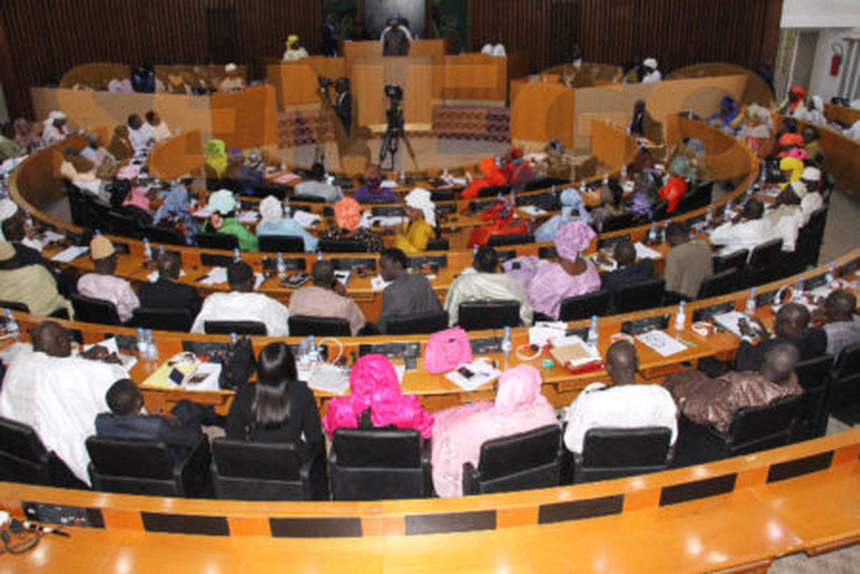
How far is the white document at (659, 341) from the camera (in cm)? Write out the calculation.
Opposite edges: (636, 337), (687, 348)
Actual span ≈ 41.0 cm
Apparent span = √((687 - 636)² + (348 - 337)²) = 52 px
Focal length ≈ 670 px
Depth = focal length × actual span / apparent span = 670 × 41.0 / 52 = 528.3 cm
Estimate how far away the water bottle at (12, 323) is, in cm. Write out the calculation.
Opposite edges: (8, 309), (13, 337)
Actual span ≈ 23.9 cm
Apparent span = √((13 - 8)² + (337 - 309)²) = 28 px
Depth = focal length × actual span / apparent span = 670 × 23.9 / 28 = 571.9 cm
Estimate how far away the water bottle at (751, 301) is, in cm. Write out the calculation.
Opposite edges: (752, 287), (750, 316)
Actual span ≈ 23.7 cm
Apparent span = √((752 - 750)² + (316 - 287)²) = 29 px
Depth = focal length × actual span / apparent span = 670 × 23.7 / 29 = 547.6 cm
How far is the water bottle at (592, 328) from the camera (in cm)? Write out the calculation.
Opposite edges: (595, 316), (592, 344)
Actual span ≈ 21.9 cm
Apparent span = √((595 - 592)² + (344 - 316)²) = 28 px
Depth = focal length × actual span / apparent span = 670 × 21.9 / 28 = 524.0 cm
